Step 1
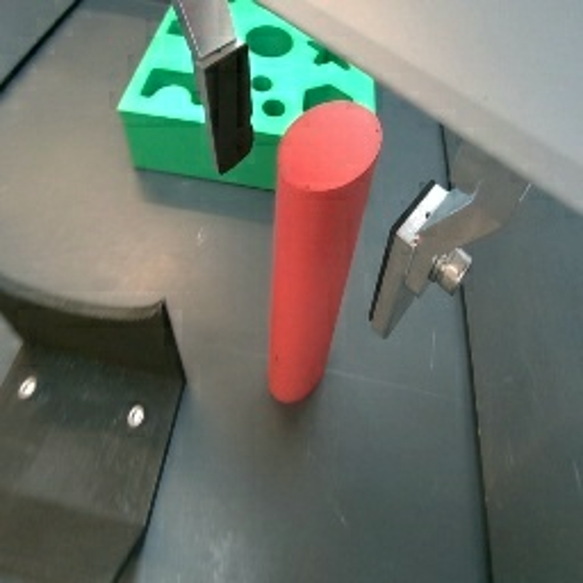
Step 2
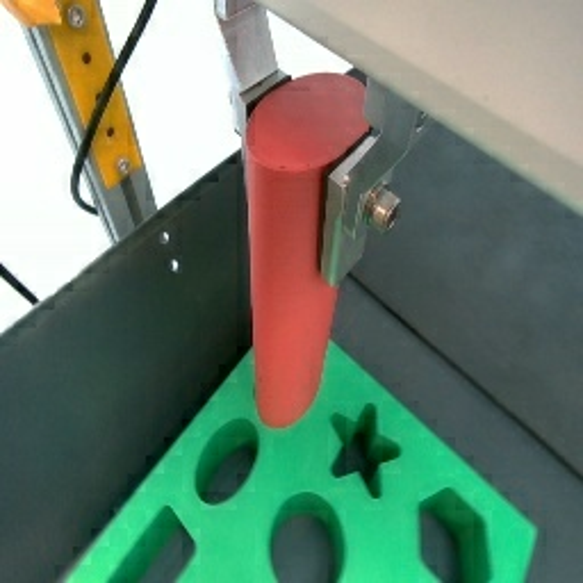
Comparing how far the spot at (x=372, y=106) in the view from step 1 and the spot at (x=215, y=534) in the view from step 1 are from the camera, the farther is the spot at (x=372, y=106) in the view from step 1.
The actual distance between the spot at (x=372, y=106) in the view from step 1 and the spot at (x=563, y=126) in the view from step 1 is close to 11.8 inches.
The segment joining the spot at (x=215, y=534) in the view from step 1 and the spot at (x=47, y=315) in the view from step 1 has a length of 5.7 inches.
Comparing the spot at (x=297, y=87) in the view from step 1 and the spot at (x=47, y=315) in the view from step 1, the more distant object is the spot at (x=297, y=87) in the view from step 1.
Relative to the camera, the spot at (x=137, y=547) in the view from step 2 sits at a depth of 9.7 inches.
